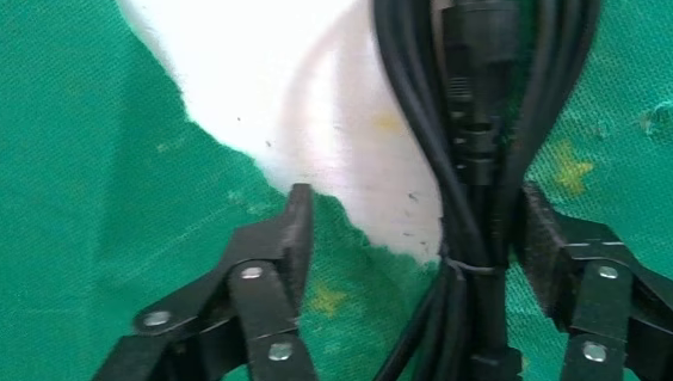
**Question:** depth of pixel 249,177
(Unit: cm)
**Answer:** 19.0 cm

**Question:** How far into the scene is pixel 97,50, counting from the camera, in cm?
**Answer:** 18.7 cm

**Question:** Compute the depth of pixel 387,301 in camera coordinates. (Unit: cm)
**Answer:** 19.3 cm

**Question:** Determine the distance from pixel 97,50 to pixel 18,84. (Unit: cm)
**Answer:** 3.5 cm

